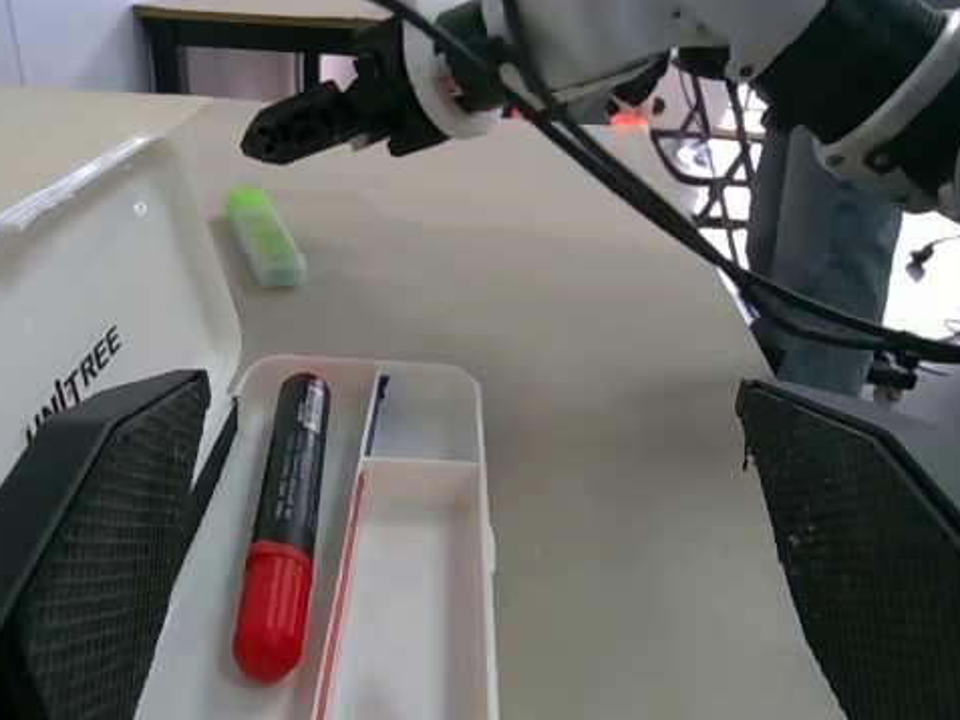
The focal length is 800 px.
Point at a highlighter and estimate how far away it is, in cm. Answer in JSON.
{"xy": [260, 238], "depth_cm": 39.3}
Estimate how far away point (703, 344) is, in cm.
35.9
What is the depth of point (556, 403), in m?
0.309
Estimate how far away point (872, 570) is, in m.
0.073
